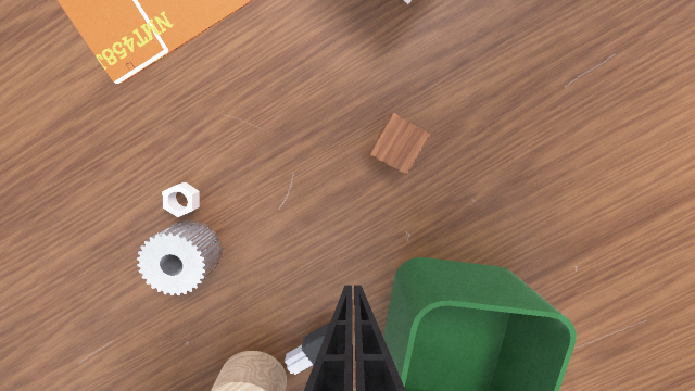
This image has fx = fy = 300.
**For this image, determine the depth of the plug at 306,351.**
18.1 centimetres

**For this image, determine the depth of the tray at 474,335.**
19.0 centimetres

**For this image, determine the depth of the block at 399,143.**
15.4 centimetres

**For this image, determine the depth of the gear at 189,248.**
15.3 centimetres

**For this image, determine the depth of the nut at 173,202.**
16.7 centimetres

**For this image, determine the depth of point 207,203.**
17.2 centimetres

